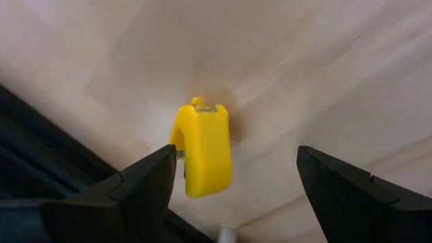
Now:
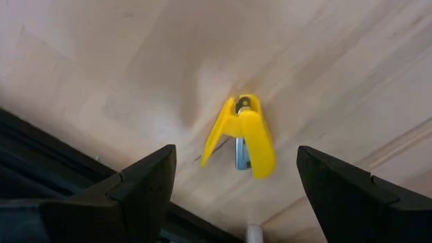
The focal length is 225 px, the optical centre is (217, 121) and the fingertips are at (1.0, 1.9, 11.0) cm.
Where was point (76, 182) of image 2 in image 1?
[56, 161]
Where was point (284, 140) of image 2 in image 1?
[264, 145]
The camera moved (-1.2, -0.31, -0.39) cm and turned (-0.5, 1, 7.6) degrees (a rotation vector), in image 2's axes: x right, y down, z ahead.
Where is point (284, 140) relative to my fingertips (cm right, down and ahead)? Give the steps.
In image 1: (264, 145)
Lens distortion: small
With the camera's turn undone = (264, 145) rotated by (0.5, -1, -7.6) degrees = (263, 137)
Parallax in x = 263 - 284 = -21 px
Pixels from centre = 263 - 217 = 46 px
Depth = (focal length · move right - pixels from centre · move ahead) / parallax = (225 · (-1.2) - 46 · (-0.39)) / (-21) = (-270 - (-17.94)) / (-21) = -252.06 / (-21) = 12.0 cm
Right of the camera = (x - centre x) · depth / focal length = (284 - 217) · 12.0 / 225 = 3.6 cm
Down from the camera = (y - centre y) · depth / focal length = (140 - 121) · 12.0 / 225 = 1.0 cm
Offset = (right, down, depth) - fingertips = (3.6, 1.0, 12.0) - (1.0, 1.9, 11.0) = (2.6, -0.9, 1.0) cm
Between the fingers? maybe
